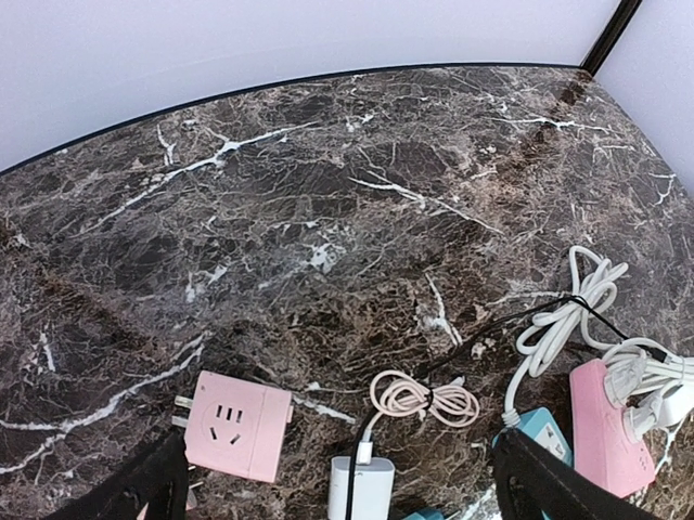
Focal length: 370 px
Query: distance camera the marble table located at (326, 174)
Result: About 370 millimetres.
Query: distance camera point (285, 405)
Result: About 211 millimetres.
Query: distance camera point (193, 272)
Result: About 306 millimetres.
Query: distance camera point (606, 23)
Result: About 539 millimetres.
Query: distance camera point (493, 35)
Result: About 501 millimetres.
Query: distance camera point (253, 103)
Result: About 410 millimetres.
